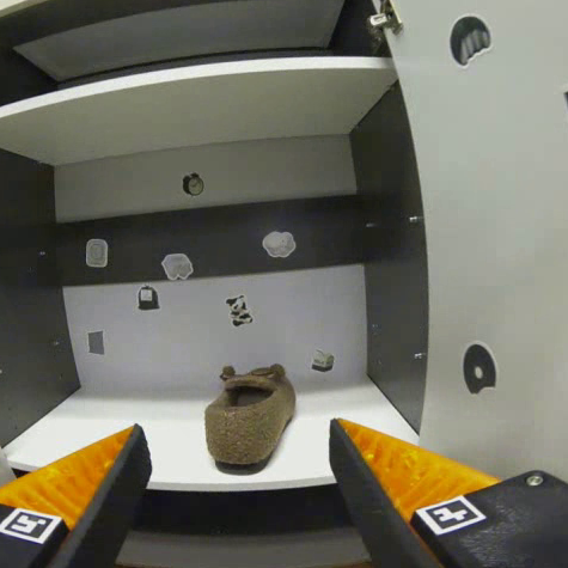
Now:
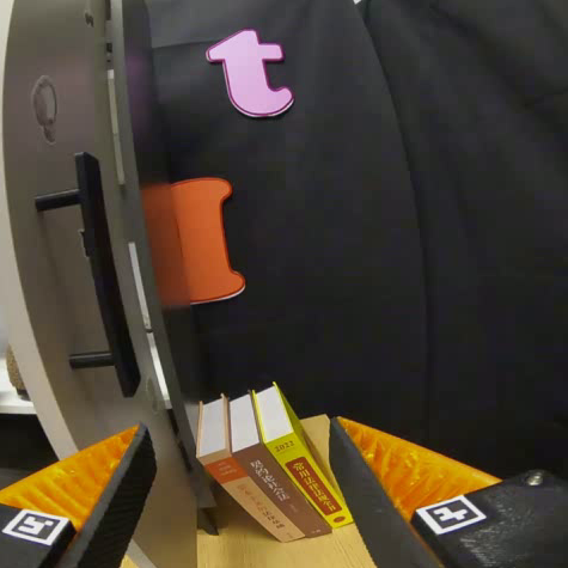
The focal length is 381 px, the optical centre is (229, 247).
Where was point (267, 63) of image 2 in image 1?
hidden
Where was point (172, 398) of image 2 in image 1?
hidden
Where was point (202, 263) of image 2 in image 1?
hidden
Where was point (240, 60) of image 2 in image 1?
hidden
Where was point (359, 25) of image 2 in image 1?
hidden
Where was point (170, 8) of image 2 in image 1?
hidden
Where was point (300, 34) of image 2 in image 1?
hidden
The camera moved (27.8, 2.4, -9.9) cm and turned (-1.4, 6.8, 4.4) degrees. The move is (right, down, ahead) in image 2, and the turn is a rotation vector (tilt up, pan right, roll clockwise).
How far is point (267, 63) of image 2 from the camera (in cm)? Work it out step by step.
Same point in image 1: hidden, so can't triangulate
Depth by eye ≈ 93.8 cm
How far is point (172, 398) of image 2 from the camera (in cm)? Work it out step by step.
Same point in image 1: hidden, so can't triangulate
Depth by eye ≈ 41.9 cm
